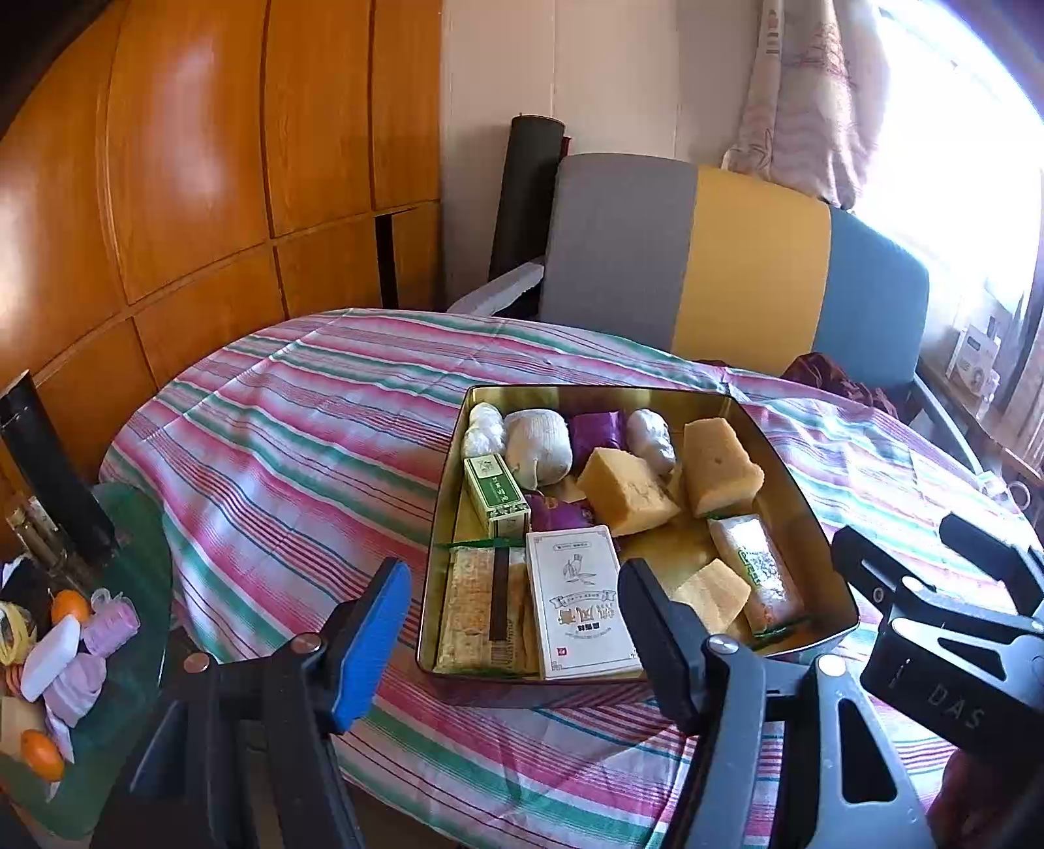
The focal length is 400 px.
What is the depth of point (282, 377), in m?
0.512
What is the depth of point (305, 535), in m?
0.297
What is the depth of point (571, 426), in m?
0.372
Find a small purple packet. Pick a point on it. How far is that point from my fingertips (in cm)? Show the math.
Where the fingertips would meet: at (512, 561), depth ≈ 13.1 cm
Small purple packet: at (552, 514), depth ≈ 28.1 cm
Forward = object depth − fingertip depth = 28.1 − 13.1 = 15.0 cm
Right of the fingertips ≈ 2.8 cm
Down from the fingertips ≈ 0.6 cm
Straight-line distance = √(forward² + right² + down²) = √(15.0² + 2.8² + 0.6²) = 15.3 cm
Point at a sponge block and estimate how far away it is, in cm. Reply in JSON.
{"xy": [723, 475], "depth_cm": 27.5}
